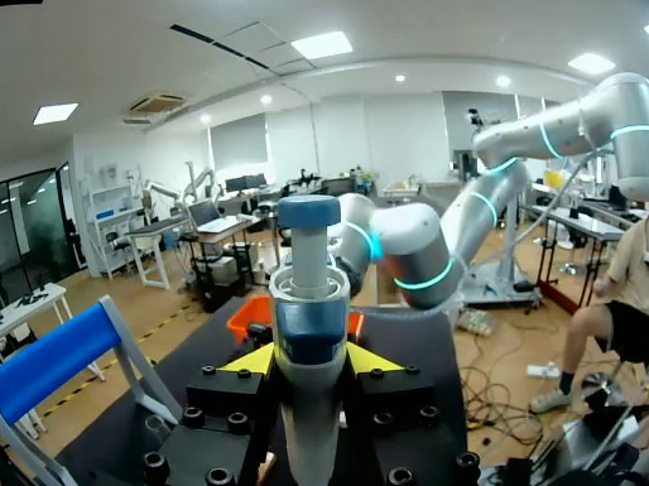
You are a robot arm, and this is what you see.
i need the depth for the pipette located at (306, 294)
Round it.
0.1m
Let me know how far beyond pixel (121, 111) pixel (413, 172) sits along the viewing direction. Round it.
1.9m
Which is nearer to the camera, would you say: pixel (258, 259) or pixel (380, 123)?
pixel (258, 259)
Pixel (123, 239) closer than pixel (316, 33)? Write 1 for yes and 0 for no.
0
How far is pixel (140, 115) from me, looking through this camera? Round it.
3.4m
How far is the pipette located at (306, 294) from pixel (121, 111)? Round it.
4.7m
